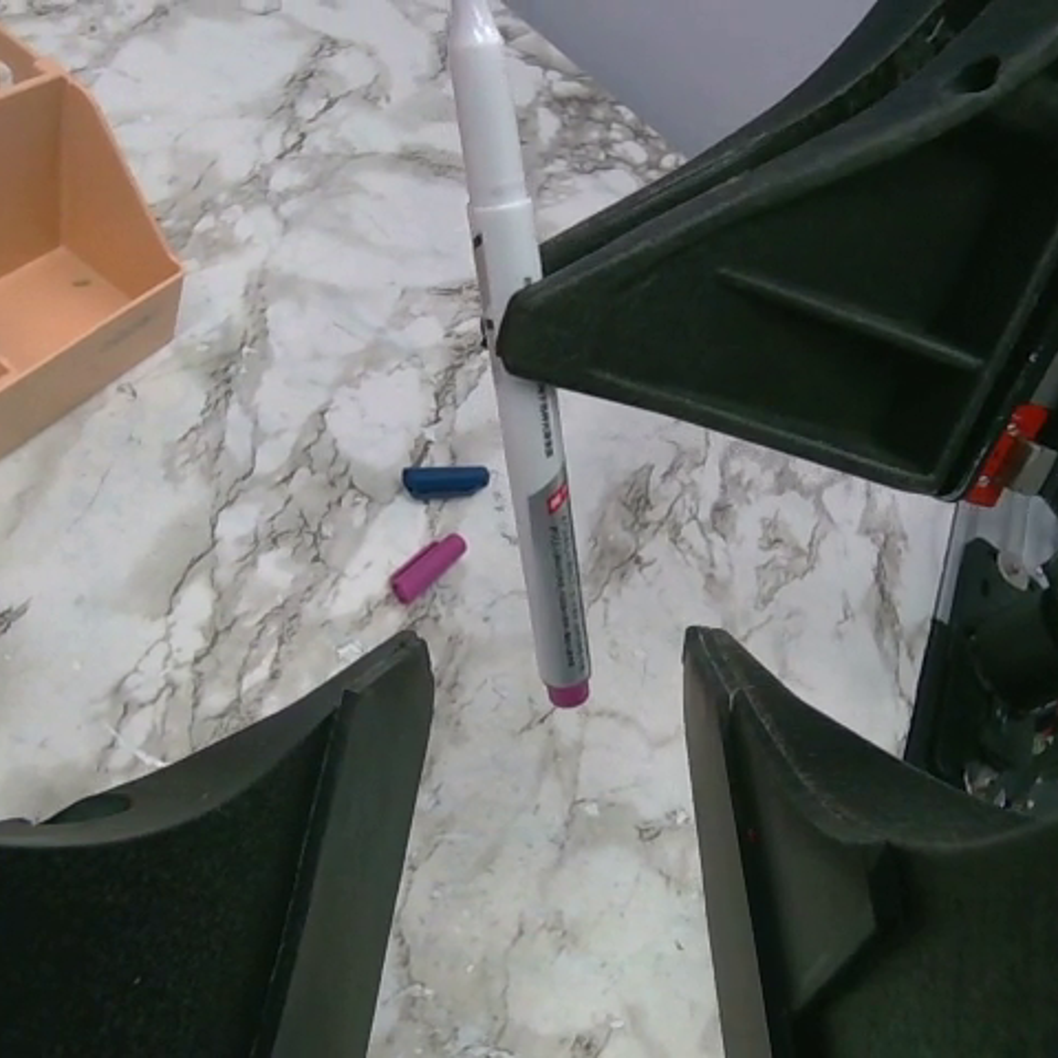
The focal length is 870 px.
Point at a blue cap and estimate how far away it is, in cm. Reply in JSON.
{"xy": [428, 483], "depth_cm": 39.9}
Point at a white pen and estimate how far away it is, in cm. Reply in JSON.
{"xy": [503, 210], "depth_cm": 12.4}
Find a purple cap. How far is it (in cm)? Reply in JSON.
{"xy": [439, 556], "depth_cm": 38.7}
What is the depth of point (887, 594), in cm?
53.8
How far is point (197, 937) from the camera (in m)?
0.06
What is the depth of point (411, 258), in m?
0.47
